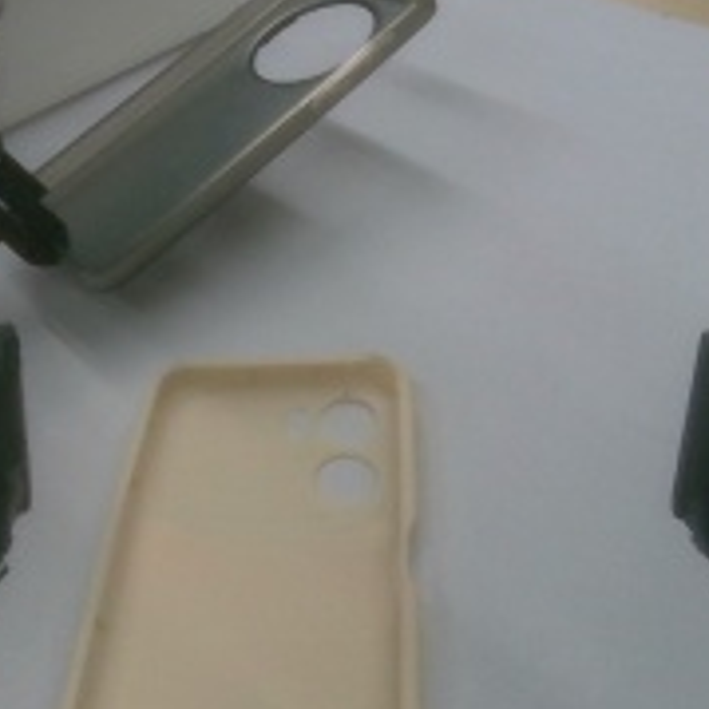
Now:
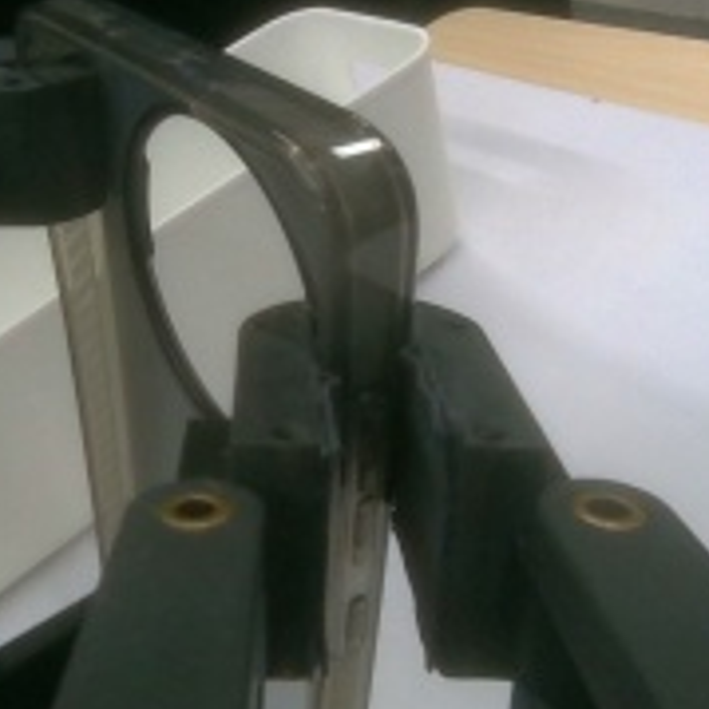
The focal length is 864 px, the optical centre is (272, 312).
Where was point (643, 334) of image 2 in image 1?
hidden
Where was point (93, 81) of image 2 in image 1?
out of view
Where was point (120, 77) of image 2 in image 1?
out of view
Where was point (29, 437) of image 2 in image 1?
out of view
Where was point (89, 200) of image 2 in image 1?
out of view
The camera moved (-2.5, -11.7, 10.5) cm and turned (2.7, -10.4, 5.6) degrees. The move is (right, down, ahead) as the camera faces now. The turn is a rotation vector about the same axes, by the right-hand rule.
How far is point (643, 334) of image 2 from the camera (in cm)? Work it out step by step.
Same point in image 1: hidden, so can't triangulate
Estimated depth: about 30.6 cm
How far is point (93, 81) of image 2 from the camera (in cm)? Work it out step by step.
Same point in image 1: out of view, so can't triangulate
Estimated depth: about 11.5 cm
